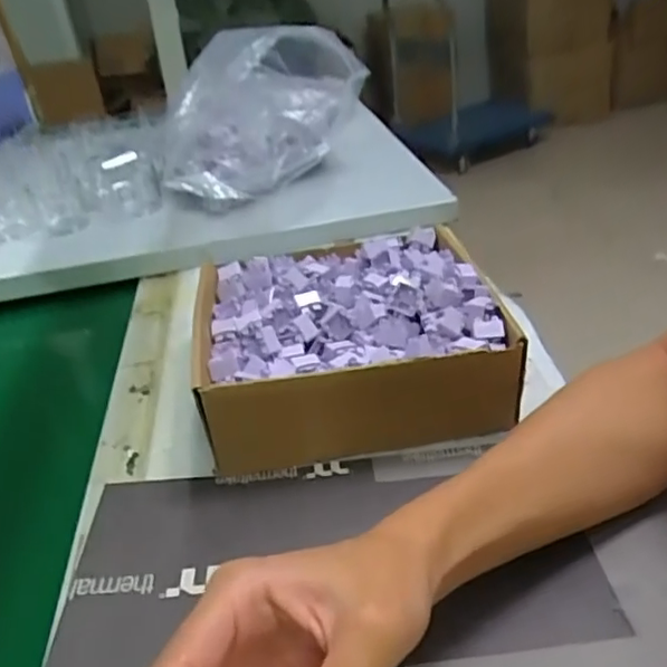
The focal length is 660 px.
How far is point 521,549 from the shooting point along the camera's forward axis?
12.64 inches

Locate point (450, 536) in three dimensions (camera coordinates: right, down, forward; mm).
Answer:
(50, 86, 279)

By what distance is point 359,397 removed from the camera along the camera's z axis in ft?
1.309

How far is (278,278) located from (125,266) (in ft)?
0.760

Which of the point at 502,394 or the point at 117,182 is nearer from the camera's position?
the point at 502,394

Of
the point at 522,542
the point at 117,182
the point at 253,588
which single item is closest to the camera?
the point at 253,588

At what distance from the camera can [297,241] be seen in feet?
2.353

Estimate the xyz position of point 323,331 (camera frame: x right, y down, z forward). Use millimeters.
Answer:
(-7, -2, 478)

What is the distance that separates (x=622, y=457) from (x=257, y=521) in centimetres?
21.1

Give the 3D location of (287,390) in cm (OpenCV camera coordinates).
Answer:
(-2.7, 3.4, 39.5)

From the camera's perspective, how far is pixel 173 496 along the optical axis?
411 mm

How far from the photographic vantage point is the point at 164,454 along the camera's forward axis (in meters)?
0.454

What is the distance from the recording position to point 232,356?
0.455 metres

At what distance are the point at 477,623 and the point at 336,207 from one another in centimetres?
59.9

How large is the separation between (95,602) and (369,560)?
174 millimetres

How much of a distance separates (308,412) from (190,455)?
0.317 ft

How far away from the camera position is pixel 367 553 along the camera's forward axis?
0.261 m

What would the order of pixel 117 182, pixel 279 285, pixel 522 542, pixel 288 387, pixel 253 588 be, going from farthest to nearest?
1. pixel 117 182
2. pixel 279 285
3. pixel 288 387
4. pixel 522 542
5. pixel 253 588

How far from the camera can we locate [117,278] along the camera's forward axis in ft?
2.292

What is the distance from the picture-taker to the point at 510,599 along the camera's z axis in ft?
1.072

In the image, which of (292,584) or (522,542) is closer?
(292,584)

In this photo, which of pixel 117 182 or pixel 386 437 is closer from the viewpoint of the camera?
pixel 386 437

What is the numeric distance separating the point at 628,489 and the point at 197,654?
0.250m
